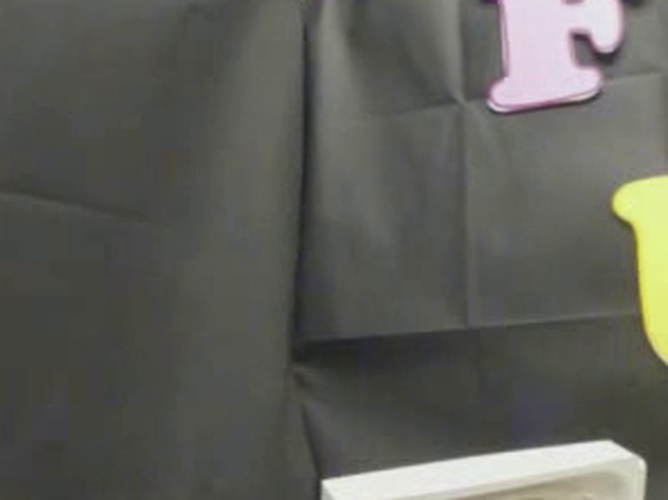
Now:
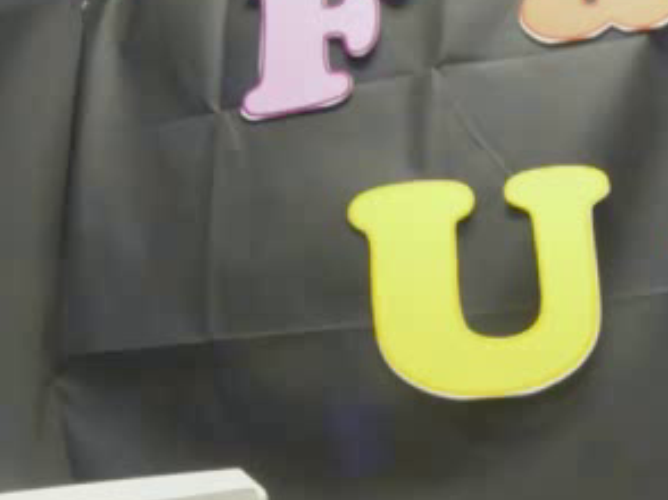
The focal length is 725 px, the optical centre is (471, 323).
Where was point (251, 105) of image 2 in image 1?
[498, 97]
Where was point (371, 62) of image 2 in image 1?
[618, 59]
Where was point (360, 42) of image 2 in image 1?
[605, 39]
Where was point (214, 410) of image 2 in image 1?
[470, 396]
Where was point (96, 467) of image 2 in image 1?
[340, 452]
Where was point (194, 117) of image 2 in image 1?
[437, 107]
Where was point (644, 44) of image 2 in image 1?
out of view
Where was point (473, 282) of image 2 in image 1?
out of view
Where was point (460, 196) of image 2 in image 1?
out of view
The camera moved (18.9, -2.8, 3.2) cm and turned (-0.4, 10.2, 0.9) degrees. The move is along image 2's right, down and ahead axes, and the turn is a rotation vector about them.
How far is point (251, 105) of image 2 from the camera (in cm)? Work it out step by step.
In image 1: (498, 97)
Lens distortion: too large to triangulate
Depth ≈ 104.1 cm
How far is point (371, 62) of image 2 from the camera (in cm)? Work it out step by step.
In image 1: (618, 59)
Lens distortion: too large to triangulate
Depth ≈ 102.4 cm
